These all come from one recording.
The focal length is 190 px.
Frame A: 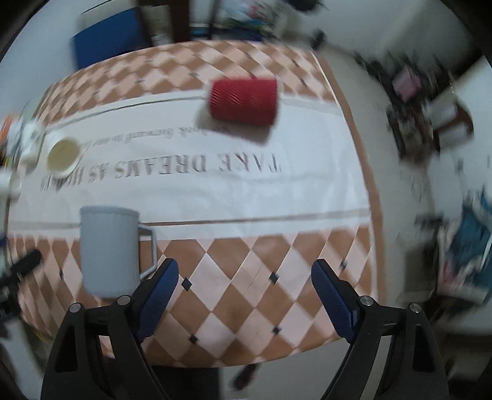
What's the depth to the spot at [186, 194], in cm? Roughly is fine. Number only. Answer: 24
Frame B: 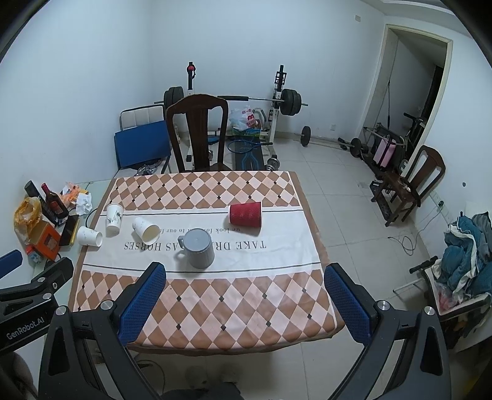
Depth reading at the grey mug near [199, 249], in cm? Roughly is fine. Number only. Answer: 45
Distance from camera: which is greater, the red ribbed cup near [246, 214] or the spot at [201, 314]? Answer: red ribbed cup near [246, 214]
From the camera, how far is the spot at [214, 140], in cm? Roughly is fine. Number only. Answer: 221
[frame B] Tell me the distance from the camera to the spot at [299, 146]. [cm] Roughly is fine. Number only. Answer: 248
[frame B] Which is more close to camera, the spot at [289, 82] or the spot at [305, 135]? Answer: spot at [289, 82]
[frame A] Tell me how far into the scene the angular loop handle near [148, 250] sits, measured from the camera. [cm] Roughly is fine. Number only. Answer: 22
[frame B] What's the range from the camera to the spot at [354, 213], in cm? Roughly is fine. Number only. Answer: 166
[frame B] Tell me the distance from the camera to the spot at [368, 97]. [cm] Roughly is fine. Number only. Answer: 209
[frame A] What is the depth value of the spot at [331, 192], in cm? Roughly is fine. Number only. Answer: 28
